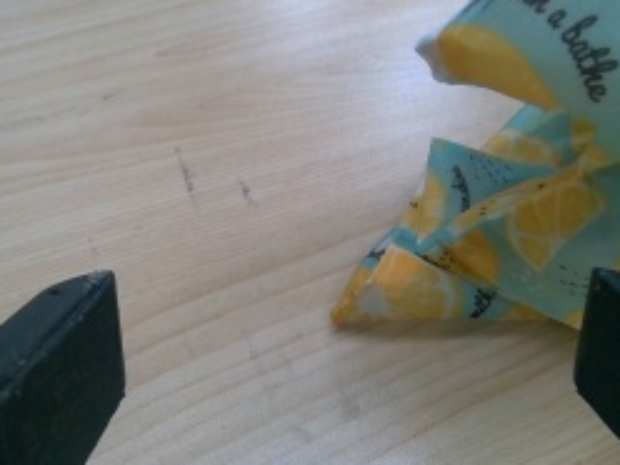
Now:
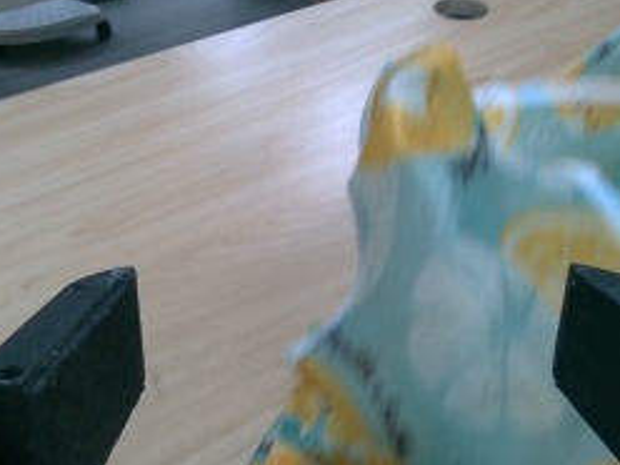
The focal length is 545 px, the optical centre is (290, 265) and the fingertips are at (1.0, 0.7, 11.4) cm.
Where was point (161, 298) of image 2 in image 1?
[252, 118]
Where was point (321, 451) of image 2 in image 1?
[443, 258]
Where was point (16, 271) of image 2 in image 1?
[97, 83]
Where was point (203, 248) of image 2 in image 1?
[301, 76]
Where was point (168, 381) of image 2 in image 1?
[260, 194]
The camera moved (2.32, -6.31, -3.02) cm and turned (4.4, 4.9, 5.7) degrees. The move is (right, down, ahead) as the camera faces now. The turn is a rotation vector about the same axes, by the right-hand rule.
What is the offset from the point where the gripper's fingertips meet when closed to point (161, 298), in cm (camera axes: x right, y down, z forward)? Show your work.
In image 1: (252, 118)
Lens distortion: small
With the camera's turn undone = (252, 118) rotated by (-4.4, -4.9, -5.7) degrees = (194, 167)
Shift in y = 167 − 298 = -131 px
Pixels from centre = 167 − 265 = -98 px
Depth = (focal length × move down − pixels from centre × move ahead) / shift = (545 × (-6.31) − (-98) × (-3.02)) / (-131) = (-3438.95 − 295.96) / (-131) = -3734.91 / (-131) = 28.5 cm
Right of the camera = (x − centre x) × depth / focal length = (161 − 290) × 28.5 / 545 = -6.7 cm
Down from the camera = (y − centre y) × depth / focal length = (298 − 265) × 28.5 / 545 = 1.7 cm
From the fingertips = (right, down, depth) − fingertips = (-6.7, 1.7, 28.5) − (1.0, 0.7, 11.4) = (-7.7, 1.0, 17.1) cm
If I closed now, would that point be between the fingertips? no
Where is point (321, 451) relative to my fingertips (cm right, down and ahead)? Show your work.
In image 1: (443, 258)
Lens distortion: small
With the camera's turn undone = (443, 258) rotated by (-4.4, -4.9, -5.7) degrees = (395, 287)
Shift in y = 287 − 451 = -164 px
Pixels from centre = 287 − 265 = 22 px
Depth = (focal length × move down − pixels from centre × move ahead) / shift = (545 × (-6.31) − 22 × (-3.02)) / (-164) = (-3438.95 − (-66.44)) / (-164) = -3372.51 / (-164) = 20.6 cm
Right of the camera = (x − centre x) × depth / focal length = (321 − 290) × 20.6 / 545 = 1.2 cm
Down from the camera = (y − centre y) × depth / focal length = (451 − 265) × 20.6 / 545 = 7.0 cm
From the fingertips = (right, down, depth) − fingertips = (1.2, 7.0, 20.6) − (1.0, 0.7, 11.4) = (0.2, 6.3, 9.2) cm
If I closed now, would that point be between the fingertips? no
